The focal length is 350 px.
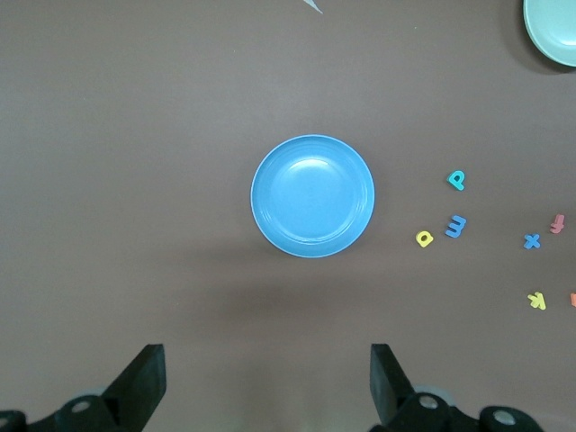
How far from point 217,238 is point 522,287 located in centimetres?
54.6

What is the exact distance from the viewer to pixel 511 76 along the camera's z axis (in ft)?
1.829

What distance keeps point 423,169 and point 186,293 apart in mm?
454

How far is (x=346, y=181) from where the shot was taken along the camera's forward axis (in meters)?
0.569

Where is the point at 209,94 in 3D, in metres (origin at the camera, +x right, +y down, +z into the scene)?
(-0.129, -0.199, 0.550)

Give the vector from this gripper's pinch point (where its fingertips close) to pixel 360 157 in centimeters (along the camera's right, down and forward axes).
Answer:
(12.0, -16.1, 38.3)

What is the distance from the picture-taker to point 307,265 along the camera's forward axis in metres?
0.600

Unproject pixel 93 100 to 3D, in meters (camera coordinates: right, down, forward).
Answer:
(-0.312, -0.189, 0.547)

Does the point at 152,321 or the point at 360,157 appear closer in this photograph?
the point at 360,157

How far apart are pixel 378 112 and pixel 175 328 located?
504 millimetres

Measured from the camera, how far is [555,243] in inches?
23.89

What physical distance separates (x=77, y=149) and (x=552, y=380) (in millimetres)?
937

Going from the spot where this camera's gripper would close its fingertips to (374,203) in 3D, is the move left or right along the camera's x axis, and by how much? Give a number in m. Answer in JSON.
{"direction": "right", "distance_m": 0.151}

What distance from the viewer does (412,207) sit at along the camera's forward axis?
0.589 meters

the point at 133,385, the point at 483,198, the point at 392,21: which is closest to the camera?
the point at 133,385

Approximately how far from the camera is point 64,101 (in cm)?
54.6

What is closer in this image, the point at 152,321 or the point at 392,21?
the point at 392,21

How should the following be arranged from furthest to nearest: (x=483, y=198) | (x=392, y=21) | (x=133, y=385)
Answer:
(x=483, y=198) > (x=392, y=21) > (x=133, y=385)

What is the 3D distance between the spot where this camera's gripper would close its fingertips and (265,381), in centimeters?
52.5

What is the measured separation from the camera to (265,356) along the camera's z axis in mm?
626

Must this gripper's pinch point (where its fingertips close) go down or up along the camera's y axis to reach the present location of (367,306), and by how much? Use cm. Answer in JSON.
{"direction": "down", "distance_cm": 9.0}

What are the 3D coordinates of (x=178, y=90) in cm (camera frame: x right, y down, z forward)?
(-17.7, -20.4, 54.8)

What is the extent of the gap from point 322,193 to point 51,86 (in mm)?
459

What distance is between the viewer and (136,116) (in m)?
0.552

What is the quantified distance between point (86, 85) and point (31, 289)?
0.358 metres

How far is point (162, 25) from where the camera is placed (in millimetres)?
531
